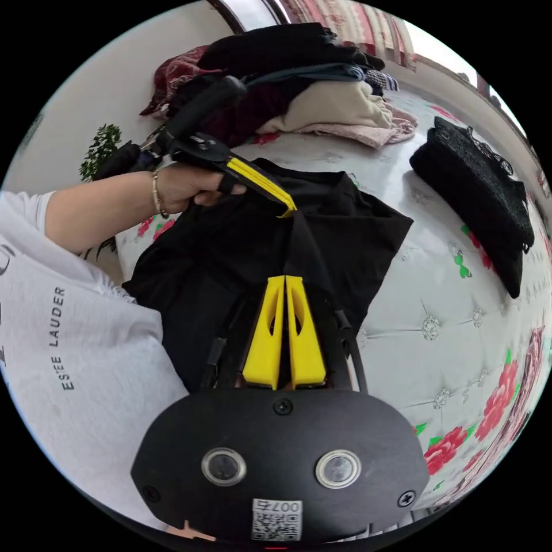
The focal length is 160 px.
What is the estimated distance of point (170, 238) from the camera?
12.08 inches

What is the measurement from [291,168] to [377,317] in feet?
1.169

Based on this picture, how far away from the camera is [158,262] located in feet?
1.001

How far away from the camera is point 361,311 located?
0.207 m

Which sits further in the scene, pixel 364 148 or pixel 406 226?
pixel 364 148

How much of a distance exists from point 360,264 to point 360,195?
5.32 inches

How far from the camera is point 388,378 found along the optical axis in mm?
178

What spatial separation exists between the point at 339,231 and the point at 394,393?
0.267 m

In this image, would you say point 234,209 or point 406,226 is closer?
point 406,226

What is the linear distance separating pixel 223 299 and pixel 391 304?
265 mm

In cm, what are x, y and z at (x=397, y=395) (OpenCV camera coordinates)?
(18.3, 17.4, 16.6)

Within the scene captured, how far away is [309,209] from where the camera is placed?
0.261 metres

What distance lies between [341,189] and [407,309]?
22.7 cm

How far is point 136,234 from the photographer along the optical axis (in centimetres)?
43.2

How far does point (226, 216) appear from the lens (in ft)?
0.963

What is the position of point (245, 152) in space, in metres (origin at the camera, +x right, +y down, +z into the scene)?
(-0.097, -0.391, 0.391)

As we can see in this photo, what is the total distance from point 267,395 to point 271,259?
220 mm

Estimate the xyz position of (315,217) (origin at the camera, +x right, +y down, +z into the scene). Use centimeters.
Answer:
(6.1, -10.3, 24.2)

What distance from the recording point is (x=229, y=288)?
260 millimetres

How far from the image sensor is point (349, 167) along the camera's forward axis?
0.288 metres
